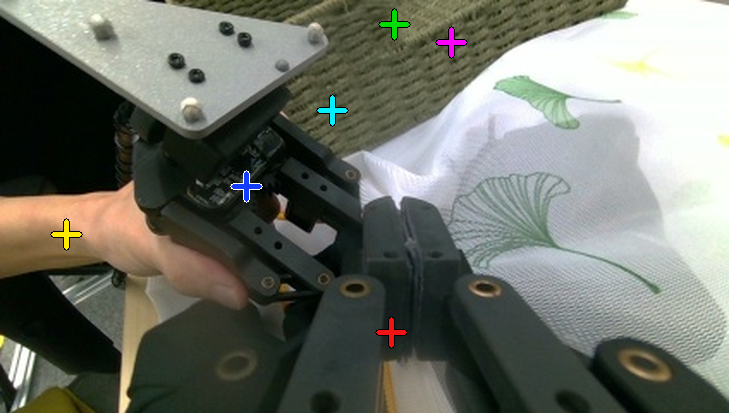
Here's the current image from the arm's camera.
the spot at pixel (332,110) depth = 29 cm.
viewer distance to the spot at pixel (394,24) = 27 cm.
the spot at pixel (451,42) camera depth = 29 cm.
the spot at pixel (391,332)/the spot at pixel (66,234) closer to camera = The spot at pixel (391,332).
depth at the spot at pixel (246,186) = 15 cm.
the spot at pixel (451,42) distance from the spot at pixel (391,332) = 27 cm.
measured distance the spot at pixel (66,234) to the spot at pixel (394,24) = 25 cm.
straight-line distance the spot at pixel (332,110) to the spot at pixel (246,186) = 15 cm.
